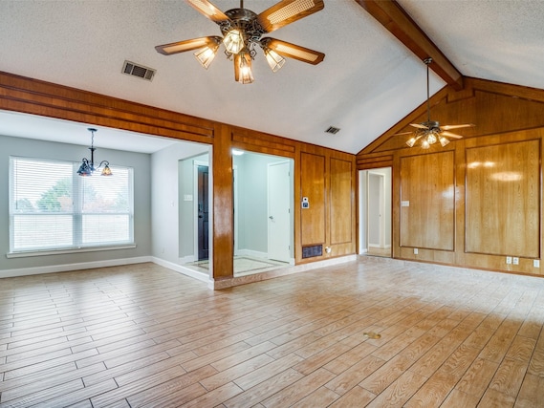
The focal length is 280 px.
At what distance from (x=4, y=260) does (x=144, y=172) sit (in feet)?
10.3

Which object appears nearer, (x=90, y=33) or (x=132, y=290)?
(x=90, y=33)

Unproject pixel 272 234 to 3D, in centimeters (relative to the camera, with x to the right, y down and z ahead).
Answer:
(3, 73, 673)

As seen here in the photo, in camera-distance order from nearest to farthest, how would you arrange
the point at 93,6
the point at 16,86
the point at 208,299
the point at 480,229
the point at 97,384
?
the point at 97,384
the point at 93,6
the point at 16,86
the point at 208,299
the point at 480,229

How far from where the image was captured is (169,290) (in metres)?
4.56

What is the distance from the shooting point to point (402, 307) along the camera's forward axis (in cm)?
368

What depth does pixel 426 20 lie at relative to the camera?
349cm

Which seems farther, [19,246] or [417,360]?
[19,246]

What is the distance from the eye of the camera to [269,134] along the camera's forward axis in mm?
5397

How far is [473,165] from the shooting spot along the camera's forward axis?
5.36 m

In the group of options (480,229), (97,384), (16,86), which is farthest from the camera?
(480,229)

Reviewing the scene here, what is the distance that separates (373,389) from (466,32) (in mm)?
4200

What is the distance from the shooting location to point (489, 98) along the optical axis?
516cm

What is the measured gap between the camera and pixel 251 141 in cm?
516

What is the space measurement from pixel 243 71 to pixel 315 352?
101 inches

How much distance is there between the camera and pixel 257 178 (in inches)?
288

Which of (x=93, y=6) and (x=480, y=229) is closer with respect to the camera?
(x=93, y=6)

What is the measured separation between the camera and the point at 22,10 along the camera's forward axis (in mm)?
2511

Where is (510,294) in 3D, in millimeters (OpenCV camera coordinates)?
(3673, 1400, 4186)

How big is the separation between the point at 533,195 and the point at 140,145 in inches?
305

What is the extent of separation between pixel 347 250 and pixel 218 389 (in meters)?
5.42

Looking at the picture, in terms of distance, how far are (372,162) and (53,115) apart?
6.21 metres

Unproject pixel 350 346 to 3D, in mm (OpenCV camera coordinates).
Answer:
(749, 1355, 2646)
